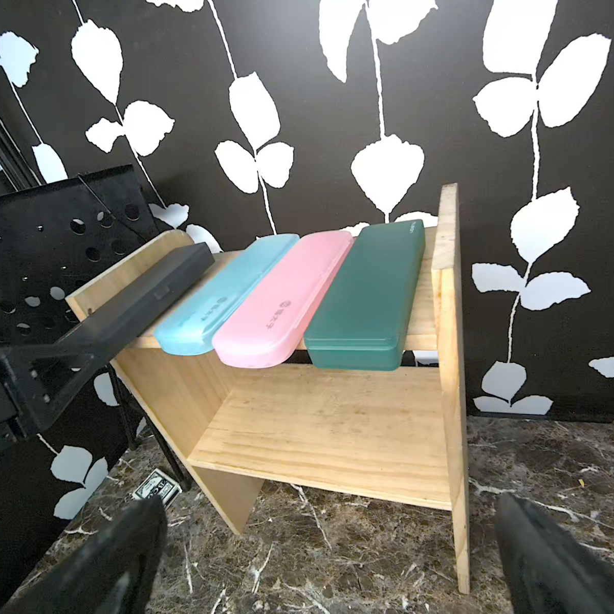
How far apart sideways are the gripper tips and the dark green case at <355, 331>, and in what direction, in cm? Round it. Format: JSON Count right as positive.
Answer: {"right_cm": 2}
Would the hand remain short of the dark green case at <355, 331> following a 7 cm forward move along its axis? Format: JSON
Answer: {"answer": true}
